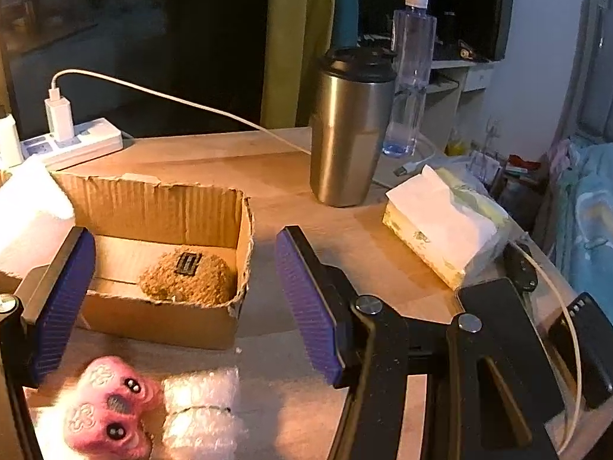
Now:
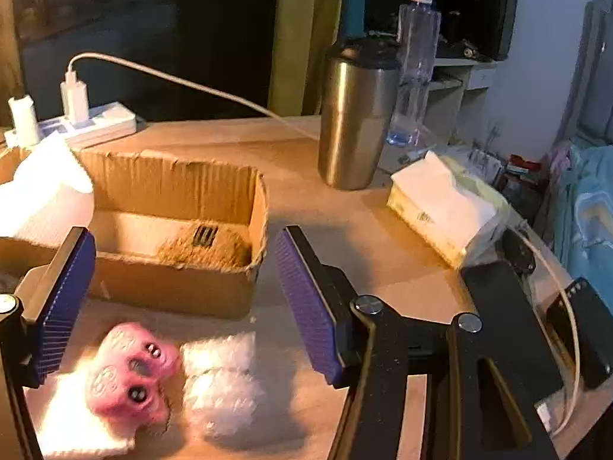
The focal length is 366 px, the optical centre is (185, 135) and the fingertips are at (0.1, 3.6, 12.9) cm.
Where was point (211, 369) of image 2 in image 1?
[192, 407]
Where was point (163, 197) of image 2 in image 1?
[146, 222]
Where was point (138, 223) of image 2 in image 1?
[121, 248]
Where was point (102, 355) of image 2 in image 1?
[81, 390]
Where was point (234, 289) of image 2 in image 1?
[216, 323]
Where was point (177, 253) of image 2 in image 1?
[159, 283]
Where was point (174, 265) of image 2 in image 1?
[155, 298]
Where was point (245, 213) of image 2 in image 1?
[231, 237]
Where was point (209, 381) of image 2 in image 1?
[189, 420]
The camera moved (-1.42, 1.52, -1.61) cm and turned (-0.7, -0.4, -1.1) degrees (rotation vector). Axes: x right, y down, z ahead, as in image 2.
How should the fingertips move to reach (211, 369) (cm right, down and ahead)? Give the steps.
Match in image 1: (192, 407)
Lens distortion: too large to triangulate
Depth ≈ 18.7 cm
Right of the camera ≈ 1.6 cm
Down from the camera ≈ 14.1 cm
From the fingertips = (right, down, depth) - fingertips = (1.6, 14.1, 18.7) - (0.1, 3.6, 12.9) = (1.5, 10.5, 5.8) cm
Is that point where the fingertips would close? no
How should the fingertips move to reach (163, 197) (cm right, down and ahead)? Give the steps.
Match in image 1: (146, 222)
Lens distortion: small
With the camera's turn undone = (146, 222) rotated by (0.7, 0.4, 1.1) degrees = (147, 216)
Parallax in y = 216 - 197 = 19 px
Pixels from centre = 216 - 135 = 81 px
Depth = (focal length · move down - pixels from centre · move ahead) / parallax = (366 · 1.52 - 81 · (-1.61)) / 19 = (556.32 - (-130.41)) / 19 = 686.73 / 19 = 36.1 cm
Right of the camera = (x - centre x) · depth / focal length = (163 - 185) · 36.1 / 366 = -2.2 cm
Down from the camera = (y - centre y) · depth / focal length = (197 - 135) · 36.1 / 366 = 6.1 cm
From the fingertips = (right, down, depth) - fingertips = (-2.2, 6.1, 36.1) - (0.1, 3.6, 12.9) = (-2.3, 2.5, 23.2) cm
Is that point where the fingertips would close? no
